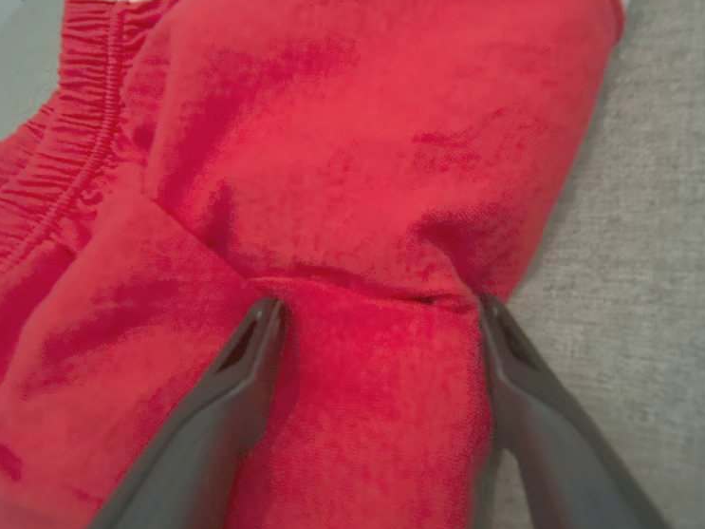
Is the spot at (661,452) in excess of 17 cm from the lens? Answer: no
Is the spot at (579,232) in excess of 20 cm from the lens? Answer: no
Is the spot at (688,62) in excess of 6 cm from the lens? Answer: yes
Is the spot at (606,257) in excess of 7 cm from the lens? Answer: yes
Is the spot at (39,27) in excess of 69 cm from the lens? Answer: no
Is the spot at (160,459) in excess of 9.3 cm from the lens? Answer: no
